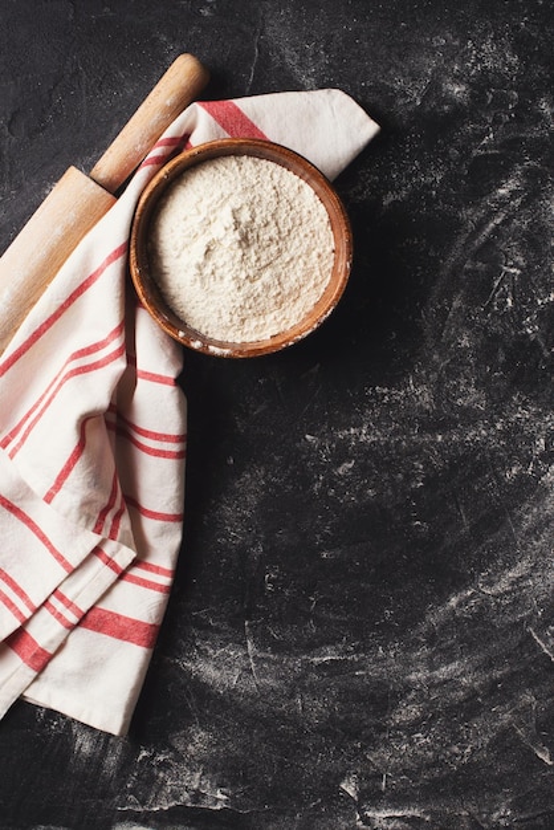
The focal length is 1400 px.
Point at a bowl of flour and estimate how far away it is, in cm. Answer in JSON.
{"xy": [239, 248], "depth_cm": 97.4}
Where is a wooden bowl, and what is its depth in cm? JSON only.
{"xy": [147, 273], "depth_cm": 100.0}
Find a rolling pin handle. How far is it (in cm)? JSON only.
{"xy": [150, 121], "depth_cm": 103.2}
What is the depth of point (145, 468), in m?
1.06
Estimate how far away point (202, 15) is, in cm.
107.4
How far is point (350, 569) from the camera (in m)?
1.10
